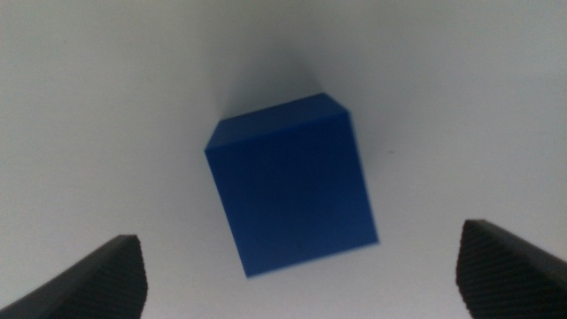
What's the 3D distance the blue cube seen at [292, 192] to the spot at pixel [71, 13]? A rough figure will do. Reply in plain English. The blue cube seen at [292, 192] and the spot at pixel [71, 13] are 12cm apart.
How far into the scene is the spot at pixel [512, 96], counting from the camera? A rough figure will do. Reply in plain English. The distance between the camera and the spot at pixel [512, 96] comes out to 18cm.
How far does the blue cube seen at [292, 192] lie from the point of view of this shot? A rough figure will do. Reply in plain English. Measured from the camera, the blue cube seen at [292, 192] is 14cm away.
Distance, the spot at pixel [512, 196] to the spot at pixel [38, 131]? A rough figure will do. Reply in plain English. The actual distance between the spot at pixel [512, 196] and the spot at pixel [38, 131] is close to 22cm.
